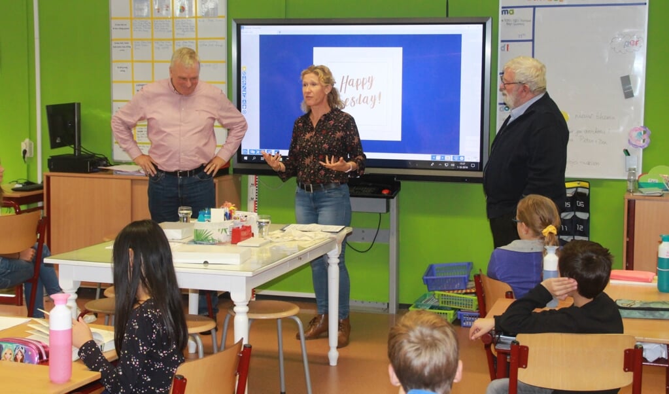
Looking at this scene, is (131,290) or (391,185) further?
(391,185)

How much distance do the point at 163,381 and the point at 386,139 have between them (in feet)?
10.4

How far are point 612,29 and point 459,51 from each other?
3.22 ft

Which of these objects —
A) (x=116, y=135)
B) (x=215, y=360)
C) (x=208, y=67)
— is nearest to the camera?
(x=215, y=360)

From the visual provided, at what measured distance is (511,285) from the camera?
3223mm

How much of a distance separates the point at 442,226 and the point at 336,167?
1464 millimetres

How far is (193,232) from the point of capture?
3350 millimetres

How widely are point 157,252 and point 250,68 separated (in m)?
3.15

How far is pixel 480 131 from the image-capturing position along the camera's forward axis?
4.89m

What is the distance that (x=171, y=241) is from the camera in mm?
3342

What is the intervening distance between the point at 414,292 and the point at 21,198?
291 cm

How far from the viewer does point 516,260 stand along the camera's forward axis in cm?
321

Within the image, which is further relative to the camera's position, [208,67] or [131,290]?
[208,67]

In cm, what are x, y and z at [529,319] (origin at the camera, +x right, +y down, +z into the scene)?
(65, 41, 248)

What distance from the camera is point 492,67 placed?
199 inches

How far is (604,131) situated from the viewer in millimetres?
4875

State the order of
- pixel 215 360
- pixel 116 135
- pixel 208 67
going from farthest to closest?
pixel 208 67, pixel 116 135, pixel 215 360

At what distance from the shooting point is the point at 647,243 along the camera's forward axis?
4.58m

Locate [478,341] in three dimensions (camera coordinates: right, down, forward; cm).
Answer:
(89, 90, 463)

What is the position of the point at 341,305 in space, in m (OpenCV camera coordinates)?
(0.04, 0.66, 4.50)

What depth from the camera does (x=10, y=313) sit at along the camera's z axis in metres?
4.34

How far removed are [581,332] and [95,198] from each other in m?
3.85

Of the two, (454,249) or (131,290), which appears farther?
(454,249)
